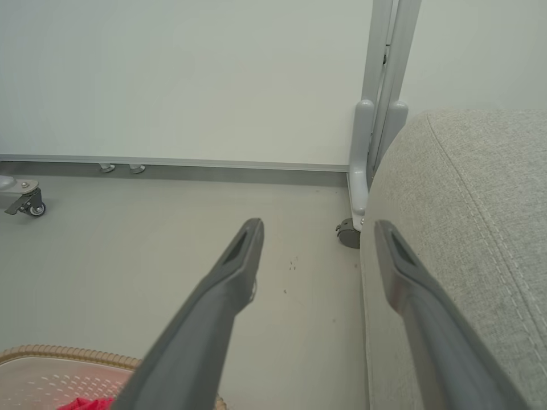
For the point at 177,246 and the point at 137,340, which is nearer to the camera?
the point at 137,340

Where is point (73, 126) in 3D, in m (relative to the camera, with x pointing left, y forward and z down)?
(0.462, 0.696, -0.184)

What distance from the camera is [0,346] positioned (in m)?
0.477

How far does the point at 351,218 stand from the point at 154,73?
493mm

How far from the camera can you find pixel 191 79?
58.2 cm

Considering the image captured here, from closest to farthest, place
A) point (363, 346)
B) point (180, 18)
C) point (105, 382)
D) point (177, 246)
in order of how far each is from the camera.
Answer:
point (105, 382) → point (363, 346) → point (180, 18) → point (177, 246)

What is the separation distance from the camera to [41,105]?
26.39 inches

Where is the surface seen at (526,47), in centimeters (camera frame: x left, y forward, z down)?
(-45.2, 43.6, -28.5)

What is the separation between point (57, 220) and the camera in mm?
695

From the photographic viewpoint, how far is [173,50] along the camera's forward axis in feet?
1.804

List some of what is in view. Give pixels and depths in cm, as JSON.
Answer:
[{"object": "basket", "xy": [29, 370], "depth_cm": 31.5}, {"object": "seat", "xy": [541, 228], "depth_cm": 14.0}, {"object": "caster", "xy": [348, 234], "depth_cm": 54.6}]

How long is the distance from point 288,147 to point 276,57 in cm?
19.2

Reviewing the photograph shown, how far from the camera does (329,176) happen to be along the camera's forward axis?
742 millimetres

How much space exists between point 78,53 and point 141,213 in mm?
345

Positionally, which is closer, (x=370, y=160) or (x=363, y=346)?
(x=363, y=346)

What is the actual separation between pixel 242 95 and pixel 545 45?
574 millimetres

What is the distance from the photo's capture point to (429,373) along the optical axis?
0.194 feet

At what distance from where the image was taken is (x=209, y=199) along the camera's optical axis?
71.3 cm
